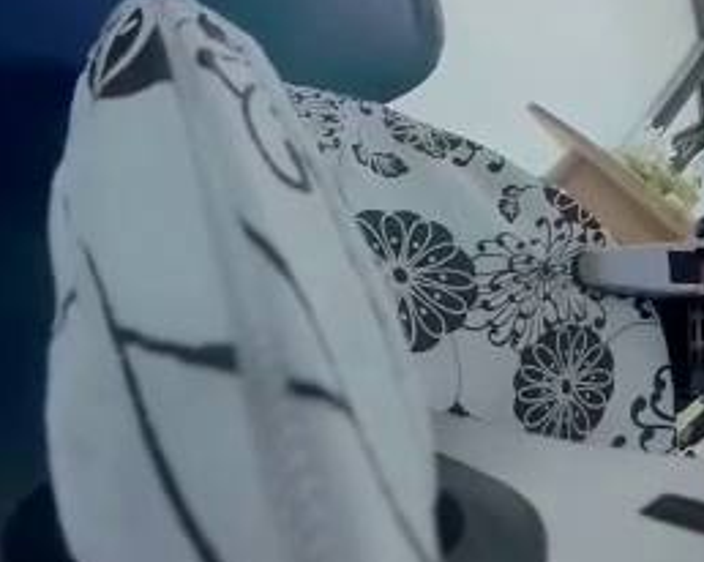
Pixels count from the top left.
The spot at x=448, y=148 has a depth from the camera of 28 centimeters.
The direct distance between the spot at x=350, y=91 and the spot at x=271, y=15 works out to 12 centimeters.
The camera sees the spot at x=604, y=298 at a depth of 26 centimeters.
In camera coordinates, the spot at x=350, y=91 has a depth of 32 centimeters.
